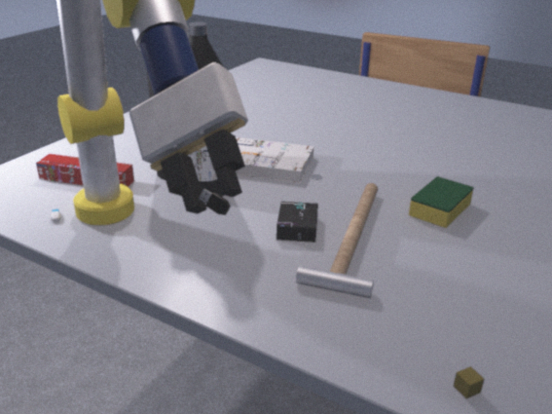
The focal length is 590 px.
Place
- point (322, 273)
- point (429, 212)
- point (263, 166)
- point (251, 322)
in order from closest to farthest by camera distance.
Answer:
point (251, 322), point (322, 273), point (429, 212), point (263, 166)

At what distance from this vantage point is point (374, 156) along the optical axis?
128.5 centimetres

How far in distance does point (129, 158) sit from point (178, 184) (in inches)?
27.22

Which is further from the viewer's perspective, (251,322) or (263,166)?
(263,166)

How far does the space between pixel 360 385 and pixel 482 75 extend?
151.1cm

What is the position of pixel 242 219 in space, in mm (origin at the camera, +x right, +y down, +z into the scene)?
(-59, 22, 1041)

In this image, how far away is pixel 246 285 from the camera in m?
0.87

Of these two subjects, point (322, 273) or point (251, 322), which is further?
point (322, 273)

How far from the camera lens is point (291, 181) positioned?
117.1 cm

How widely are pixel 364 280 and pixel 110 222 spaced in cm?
45.2

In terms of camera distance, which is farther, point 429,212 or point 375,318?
point 429,212

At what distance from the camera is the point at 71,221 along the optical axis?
3.370ft

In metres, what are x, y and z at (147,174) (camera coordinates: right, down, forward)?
(-0.260, -0.065, 1.191)

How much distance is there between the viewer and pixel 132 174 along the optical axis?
1.15 meters

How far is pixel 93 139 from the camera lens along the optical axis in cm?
95.9

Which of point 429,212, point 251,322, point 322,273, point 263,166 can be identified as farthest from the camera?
point 263,166

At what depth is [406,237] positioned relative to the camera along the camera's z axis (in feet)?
3.28

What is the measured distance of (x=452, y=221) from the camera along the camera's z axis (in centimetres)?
103.8

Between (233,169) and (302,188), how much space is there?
55.2 centimetres

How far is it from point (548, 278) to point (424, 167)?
40.2cm

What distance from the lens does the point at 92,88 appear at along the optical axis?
0.91 m

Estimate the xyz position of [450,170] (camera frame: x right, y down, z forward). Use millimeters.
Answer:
(360, -74, 1226)

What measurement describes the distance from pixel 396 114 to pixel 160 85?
1.00 meters
